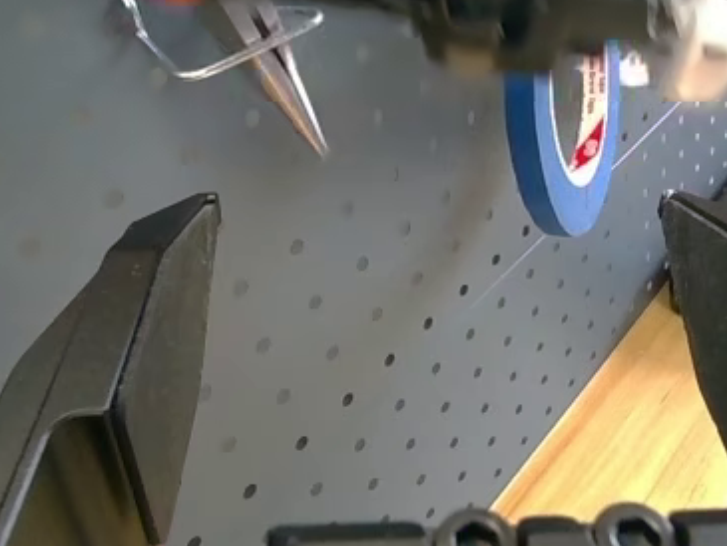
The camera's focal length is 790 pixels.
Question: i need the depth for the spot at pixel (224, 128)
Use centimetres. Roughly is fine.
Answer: 23

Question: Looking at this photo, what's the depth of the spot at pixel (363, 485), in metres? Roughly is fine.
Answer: 0.32

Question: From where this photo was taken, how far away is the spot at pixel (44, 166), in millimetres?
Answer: 193

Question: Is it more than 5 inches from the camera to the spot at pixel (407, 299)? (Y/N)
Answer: Y

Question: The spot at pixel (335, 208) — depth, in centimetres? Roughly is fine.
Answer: 27

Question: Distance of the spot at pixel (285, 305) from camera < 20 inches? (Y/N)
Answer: Y

